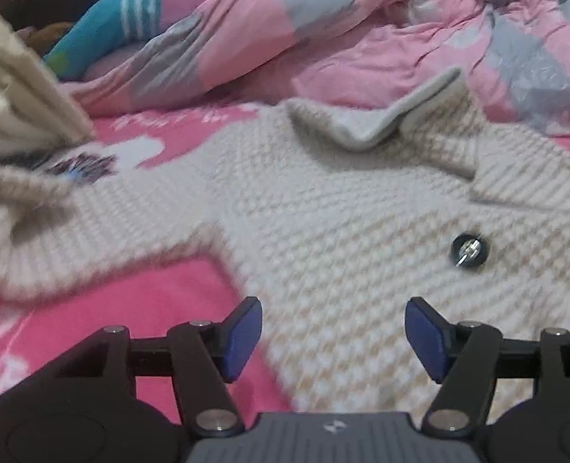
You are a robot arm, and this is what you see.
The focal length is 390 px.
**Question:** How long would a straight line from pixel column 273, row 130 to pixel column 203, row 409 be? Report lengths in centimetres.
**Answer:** 39.5 centimetres.

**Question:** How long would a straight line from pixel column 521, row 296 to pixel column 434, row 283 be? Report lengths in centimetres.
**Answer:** 5.9 centimetres.

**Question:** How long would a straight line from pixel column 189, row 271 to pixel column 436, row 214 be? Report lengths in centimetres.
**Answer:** 18.5 centimetres.

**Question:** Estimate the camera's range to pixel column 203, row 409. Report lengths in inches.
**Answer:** 2.6 inches.

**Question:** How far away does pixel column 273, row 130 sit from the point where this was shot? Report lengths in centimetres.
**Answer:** 43.3 centimetres.

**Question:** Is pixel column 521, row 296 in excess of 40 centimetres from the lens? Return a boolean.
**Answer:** False

